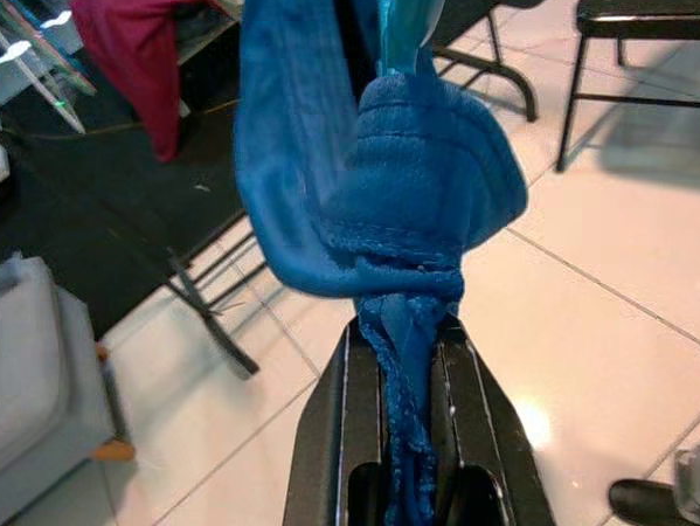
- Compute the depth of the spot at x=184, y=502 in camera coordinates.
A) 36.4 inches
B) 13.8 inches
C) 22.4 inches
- A
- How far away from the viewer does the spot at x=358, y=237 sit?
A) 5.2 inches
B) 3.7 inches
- B
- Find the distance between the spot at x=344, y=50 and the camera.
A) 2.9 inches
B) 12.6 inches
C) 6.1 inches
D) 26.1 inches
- C
